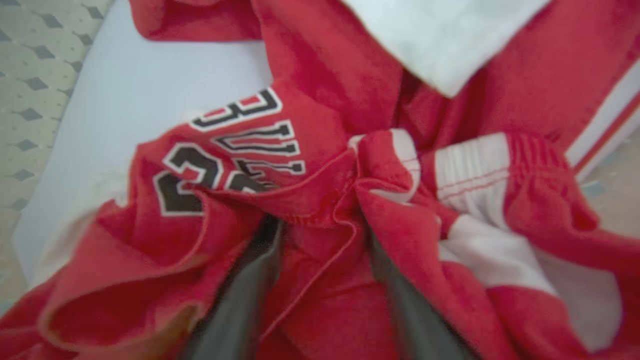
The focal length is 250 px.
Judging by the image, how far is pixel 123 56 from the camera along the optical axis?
5.49 inches

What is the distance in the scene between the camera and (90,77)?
0.453ft
